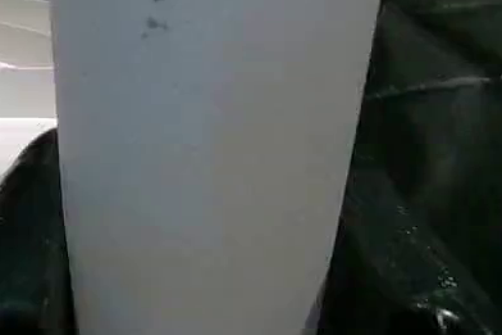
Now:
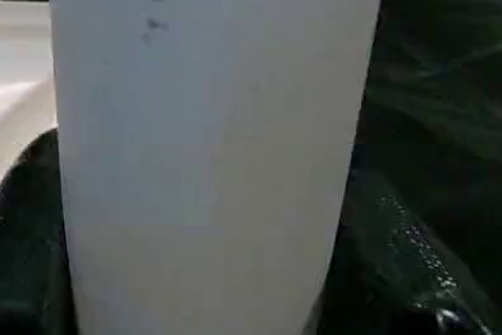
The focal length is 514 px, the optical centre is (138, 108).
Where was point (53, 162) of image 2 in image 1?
on the gripper
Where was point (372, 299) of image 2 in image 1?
on the gripper
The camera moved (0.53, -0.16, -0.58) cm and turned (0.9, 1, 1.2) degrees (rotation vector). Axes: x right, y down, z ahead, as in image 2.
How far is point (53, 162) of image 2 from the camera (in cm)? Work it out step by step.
Same point in image 1: it moves with the camera, so can't triangulate
Depth ≈ 7.8 cm
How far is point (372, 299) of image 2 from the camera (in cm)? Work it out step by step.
Same point in image 1: it moves with the camera, so can't triangulate
Depth ≈ 5.9 cm
